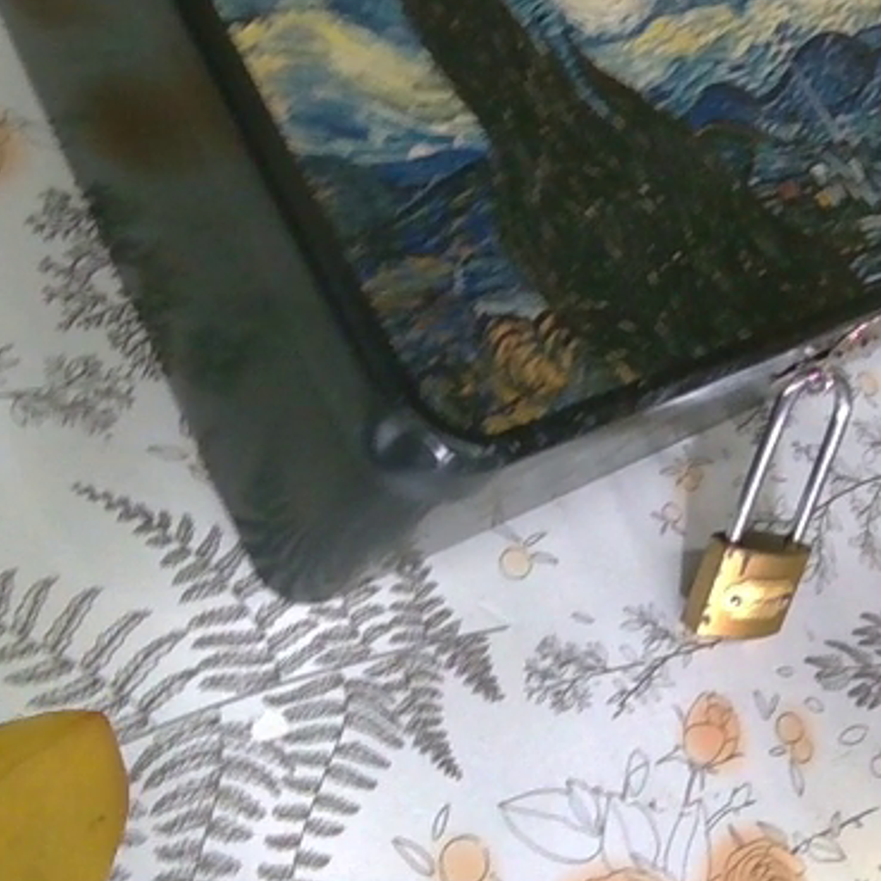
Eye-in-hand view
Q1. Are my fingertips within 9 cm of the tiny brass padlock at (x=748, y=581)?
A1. No

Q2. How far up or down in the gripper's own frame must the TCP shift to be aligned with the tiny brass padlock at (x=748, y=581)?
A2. 69 mm down

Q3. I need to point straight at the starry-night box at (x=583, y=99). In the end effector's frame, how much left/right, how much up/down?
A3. 1 mm right, 47 mm up

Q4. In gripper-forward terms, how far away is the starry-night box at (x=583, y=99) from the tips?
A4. 115 mm

